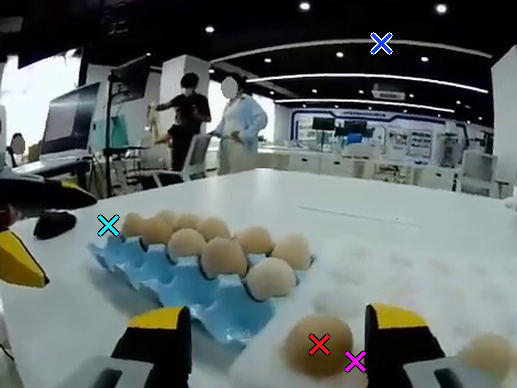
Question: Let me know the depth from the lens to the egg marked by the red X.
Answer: Somewhere near 10.8 centimetres.

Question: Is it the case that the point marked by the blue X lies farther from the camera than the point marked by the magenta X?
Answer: yes

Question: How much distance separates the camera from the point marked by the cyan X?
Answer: It's about 40.2 centimetres away.

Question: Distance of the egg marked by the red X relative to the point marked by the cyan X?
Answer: Roughly 43.6 centimetres.

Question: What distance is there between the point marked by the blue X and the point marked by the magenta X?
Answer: About 474.7 centimetres, straight-line.

